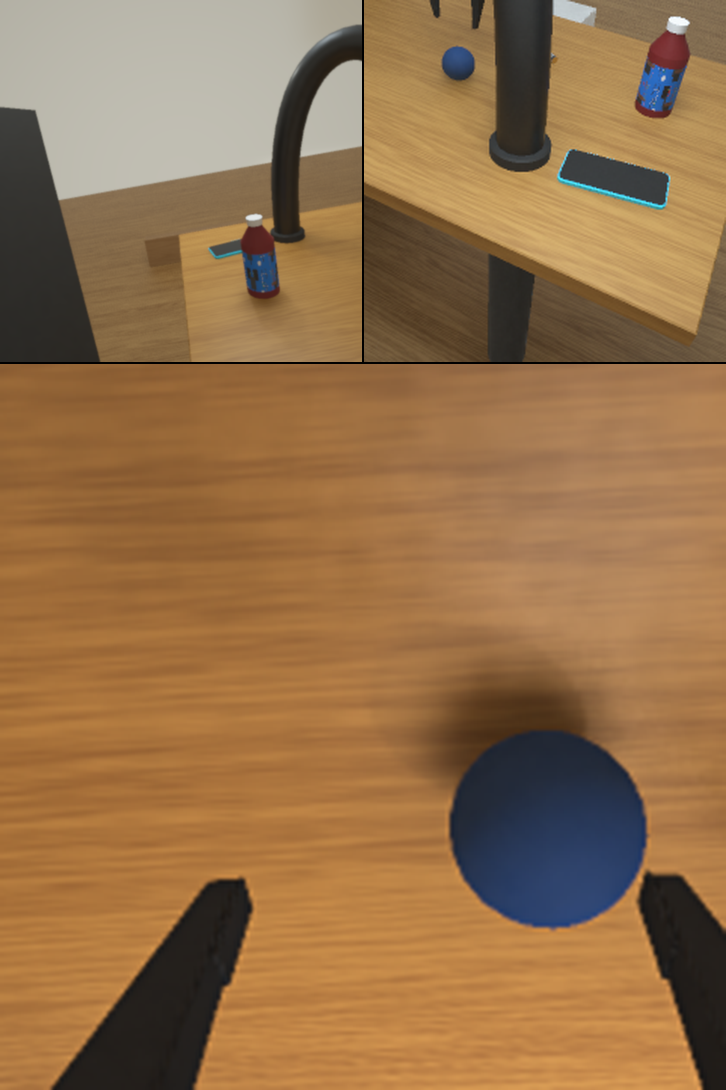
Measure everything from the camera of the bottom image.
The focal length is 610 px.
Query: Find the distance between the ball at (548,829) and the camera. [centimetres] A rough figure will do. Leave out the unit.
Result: 14
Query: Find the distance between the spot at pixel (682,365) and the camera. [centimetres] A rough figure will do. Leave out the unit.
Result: 12
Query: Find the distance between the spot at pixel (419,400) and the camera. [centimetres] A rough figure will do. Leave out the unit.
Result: 13
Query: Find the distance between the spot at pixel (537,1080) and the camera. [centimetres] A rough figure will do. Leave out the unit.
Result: 33
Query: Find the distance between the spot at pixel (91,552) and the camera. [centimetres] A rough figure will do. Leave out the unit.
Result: 16
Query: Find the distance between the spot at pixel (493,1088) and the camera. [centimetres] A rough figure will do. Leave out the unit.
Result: 34
